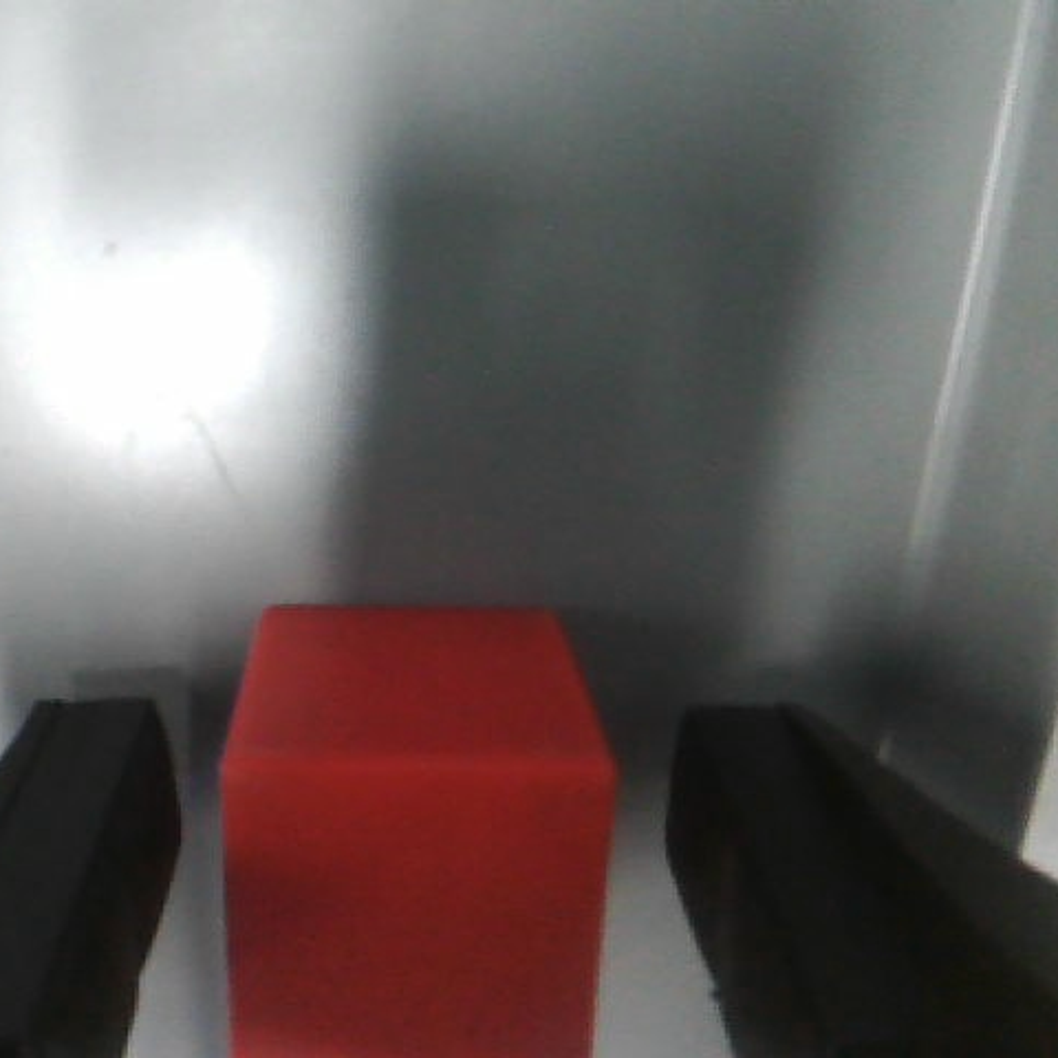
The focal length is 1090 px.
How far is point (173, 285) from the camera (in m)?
0.120
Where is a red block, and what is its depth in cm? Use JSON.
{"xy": [419, 770], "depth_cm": 9.8}
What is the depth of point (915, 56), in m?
0.112
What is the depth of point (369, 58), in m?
0.113
